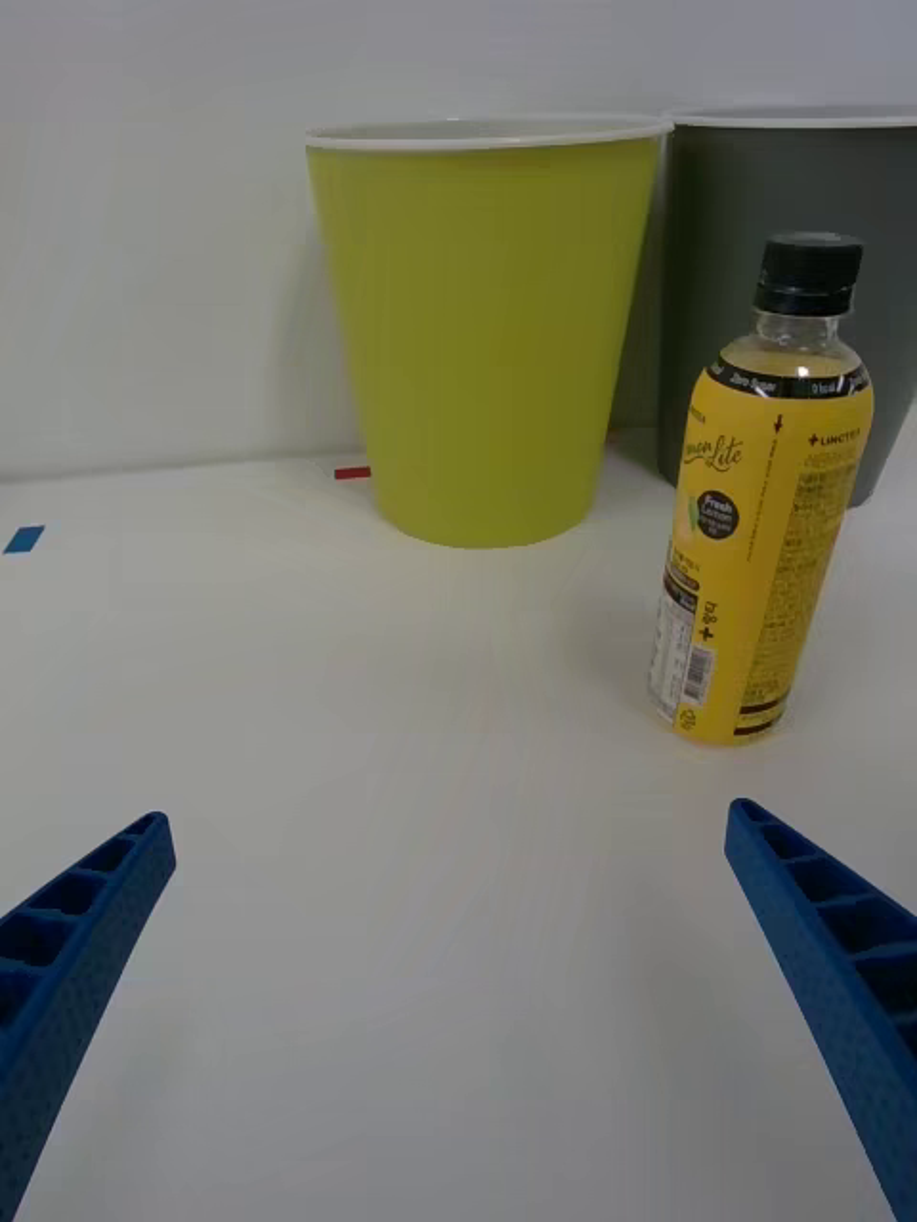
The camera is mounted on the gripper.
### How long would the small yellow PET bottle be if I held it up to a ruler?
8.0 inches

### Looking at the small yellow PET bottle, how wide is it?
2.5 inches

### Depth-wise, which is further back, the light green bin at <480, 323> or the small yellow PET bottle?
the light green bin

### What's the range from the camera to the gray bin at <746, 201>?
16.0 inches

